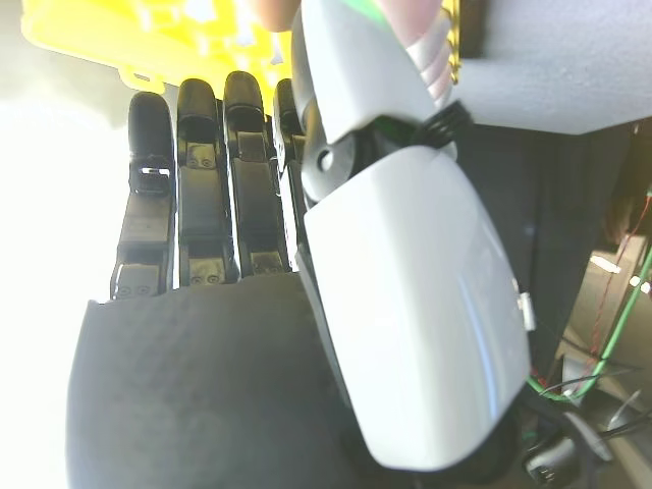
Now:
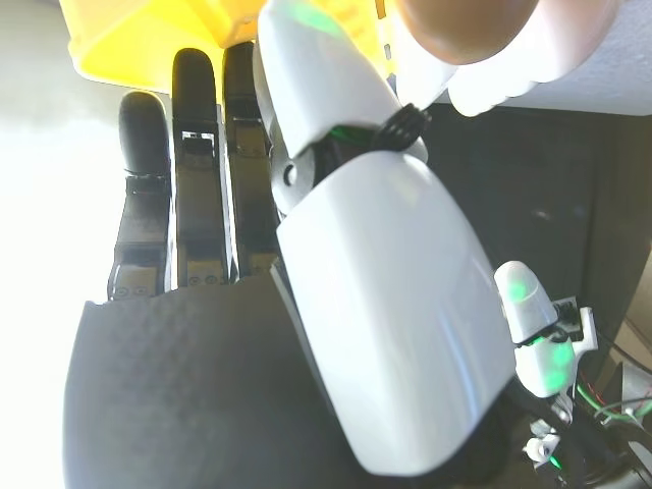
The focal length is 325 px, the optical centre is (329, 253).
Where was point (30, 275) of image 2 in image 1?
out of view
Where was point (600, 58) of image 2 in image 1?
[532, 71]
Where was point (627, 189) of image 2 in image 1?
[567, 204]
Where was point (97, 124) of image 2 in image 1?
[64, 99]
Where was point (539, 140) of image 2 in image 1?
[490, 155]
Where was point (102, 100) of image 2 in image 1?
[72, 76]
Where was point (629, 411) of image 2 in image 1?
[568, 392]
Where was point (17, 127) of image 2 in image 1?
out of view
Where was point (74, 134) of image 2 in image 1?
[40, 107]
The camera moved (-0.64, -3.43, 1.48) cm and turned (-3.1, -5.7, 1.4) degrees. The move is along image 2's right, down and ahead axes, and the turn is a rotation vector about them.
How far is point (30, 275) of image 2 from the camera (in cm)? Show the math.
Match in image 1: out of view, so can't triangulate
Estimated depth: about 26.4 cm
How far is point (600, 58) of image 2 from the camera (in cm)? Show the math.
Match in image 1: (532, 71)
Lens distortion: too large to triangulate
Estimated depth: about 25.7 cm
